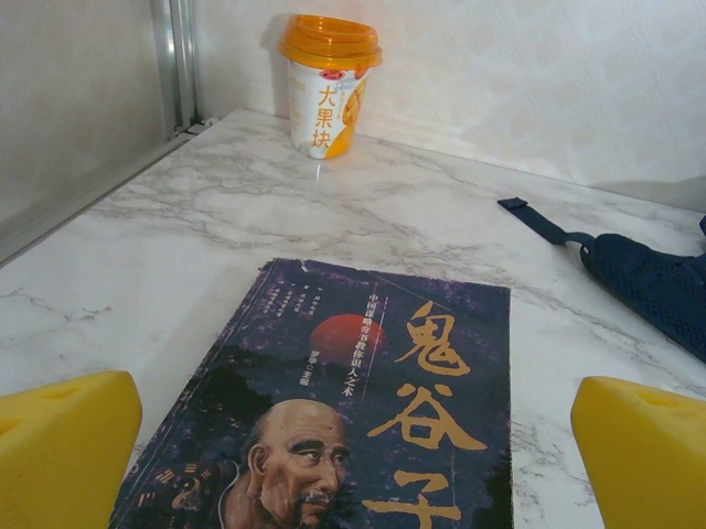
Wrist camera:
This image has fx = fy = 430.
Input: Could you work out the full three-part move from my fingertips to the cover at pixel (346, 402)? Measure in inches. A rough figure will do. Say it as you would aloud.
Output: left: zero inches / down: three inches / forward: three inches
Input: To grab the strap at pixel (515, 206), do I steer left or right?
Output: right
